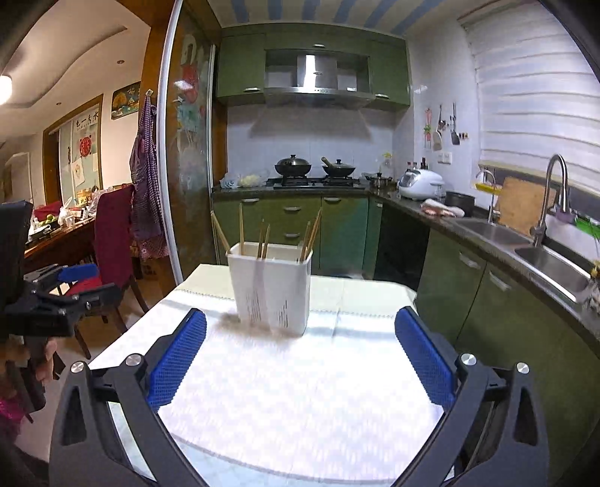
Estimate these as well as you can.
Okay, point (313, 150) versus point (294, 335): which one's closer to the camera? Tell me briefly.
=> Out of point (313, 150) and point (294, 335), closest to the camera is point (294, 335).
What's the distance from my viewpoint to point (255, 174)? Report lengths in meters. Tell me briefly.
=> Point (255, 174) lies at roughly 2.03 meters from the camera.
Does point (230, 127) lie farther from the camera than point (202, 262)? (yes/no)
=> yes
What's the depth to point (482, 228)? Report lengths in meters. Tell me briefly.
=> In this image, the depth of point (482, 228) is roughly 0.84 meters.
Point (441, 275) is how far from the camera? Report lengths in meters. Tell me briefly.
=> Point (441, 275) has a depth from the camera of 0.89 meters.
